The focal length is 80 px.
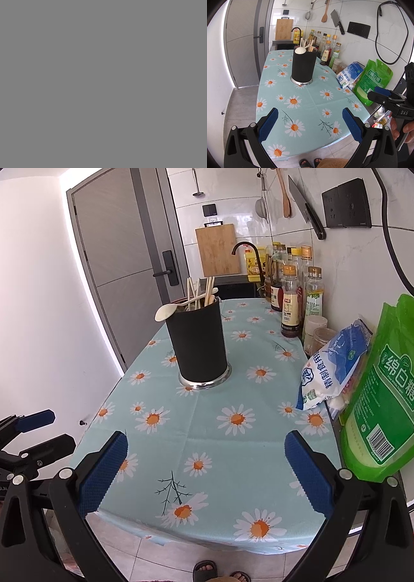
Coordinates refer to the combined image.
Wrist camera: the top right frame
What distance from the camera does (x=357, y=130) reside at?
0.06 m

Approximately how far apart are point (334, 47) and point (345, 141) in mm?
1256

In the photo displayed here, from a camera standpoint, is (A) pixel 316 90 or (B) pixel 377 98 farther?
(A) pixel 316 90

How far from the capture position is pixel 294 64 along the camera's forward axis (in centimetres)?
33.7

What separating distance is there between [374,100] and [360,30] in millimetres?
455

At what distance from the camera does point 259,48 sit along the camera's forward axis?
102.4 cm

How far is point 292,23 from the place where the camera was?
933 millimetres

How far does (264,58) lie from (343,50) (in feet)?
4.15

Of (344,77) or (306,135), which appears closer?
(306,135)

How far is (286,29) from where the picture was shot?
97.3 centimetres

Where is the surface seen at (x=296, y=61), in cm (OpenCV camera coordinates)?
(-5.9, -10.6, 32.0)

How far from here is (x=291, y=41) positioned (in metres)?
1.14

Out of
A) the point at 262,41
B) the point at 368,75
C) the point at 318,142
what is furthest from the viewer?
the point at 262,41

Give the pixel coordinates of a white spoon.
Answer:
(300, 50)

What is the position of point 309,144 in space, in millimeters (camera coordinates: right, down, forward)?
(-6, 167, 185)

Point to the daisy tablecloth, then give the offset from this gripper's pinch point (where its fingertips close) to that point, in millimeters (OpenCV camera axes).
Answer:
(310,98), offset (-1, 14, 197)

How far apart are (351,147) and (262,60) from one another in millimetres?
2080

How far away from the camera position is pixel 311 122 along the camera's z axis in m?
0.25

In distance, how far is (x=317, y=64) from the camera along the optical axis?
2.015 ft
